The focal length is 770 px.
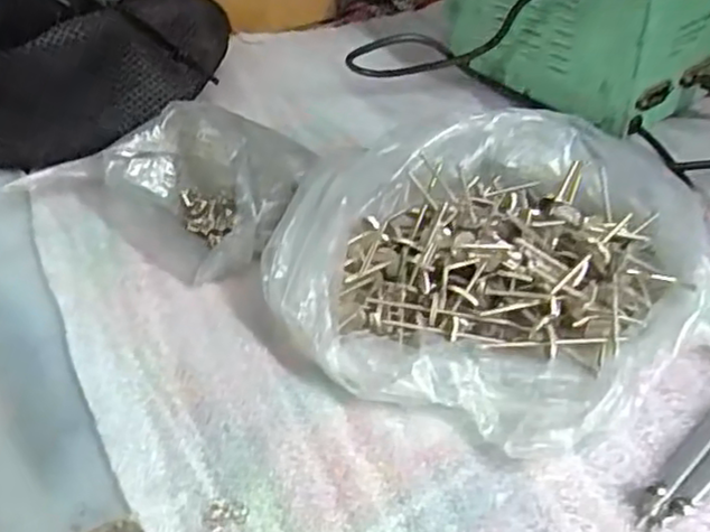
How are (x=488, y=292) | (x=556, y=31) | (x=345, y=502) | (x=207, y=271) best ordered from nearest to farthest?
1. (x=345, y=502)
2. (x=488, y=292)
3. (x=207, y=271)
4. (x=556, y=31)

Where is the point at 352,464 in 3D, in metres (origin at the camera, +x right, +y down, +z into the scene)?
(-0.001, 0.077, 0.303)

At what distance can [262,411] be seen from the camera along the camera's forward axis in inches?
12.75

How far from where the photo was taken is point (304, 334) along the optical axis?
0.34 metres

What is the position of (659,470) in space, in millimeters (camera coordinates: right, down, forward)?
(116, 78, 303)

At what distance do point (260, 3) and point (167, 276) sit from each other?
0.941 feet

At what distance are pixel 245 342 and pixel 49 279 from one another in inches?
4.41

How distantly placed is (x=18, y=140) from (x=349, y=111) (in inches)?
8.43

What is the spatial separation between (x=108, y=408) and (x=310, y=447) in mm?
89

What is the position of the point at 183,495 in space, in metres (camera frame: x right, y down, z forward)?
(-0.066, 0.088, 0.294)

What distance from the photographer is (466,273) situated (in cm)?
36.2

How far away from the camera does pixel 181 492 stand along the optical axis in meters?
0.29

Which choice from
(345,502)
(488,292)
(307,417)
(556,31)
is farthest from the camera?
(556,31)

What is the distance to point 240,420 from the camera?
32.1 cm

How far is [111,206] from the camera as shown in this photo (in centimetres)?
43.5

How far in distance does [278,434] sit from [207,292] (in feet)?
0.32

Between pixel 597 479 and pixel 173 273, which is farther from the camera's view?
pixel 173 273

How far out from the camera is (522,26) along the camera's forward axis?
477 mm

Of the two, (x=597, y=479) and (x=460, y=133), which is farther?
(x=460, y=133)

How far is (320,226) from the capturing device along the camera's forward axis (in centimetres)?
35.6

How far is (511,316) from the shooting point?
1.128ft

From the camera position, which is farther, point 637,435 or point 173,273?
point 173,273

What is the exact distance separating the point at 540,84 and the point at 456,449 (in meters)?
0.28
